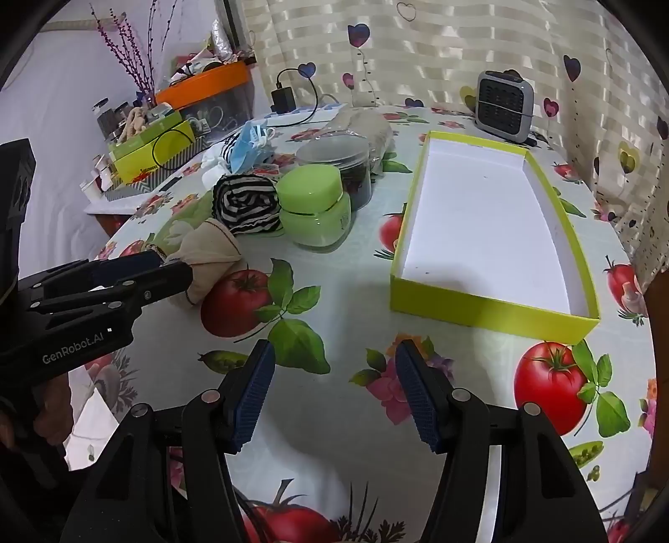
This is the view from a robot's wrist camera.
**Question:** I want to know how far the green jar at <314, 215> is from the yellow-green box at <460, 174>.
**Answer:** roughly 204 millimetres

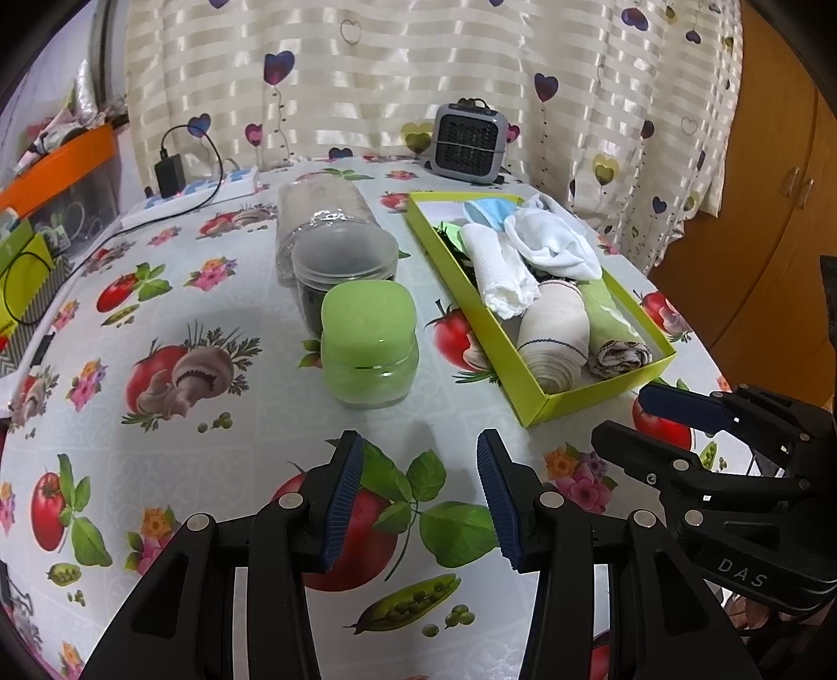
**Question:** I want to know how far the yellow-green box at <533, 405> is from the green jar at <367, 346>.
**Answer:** roughly 98 millimetres

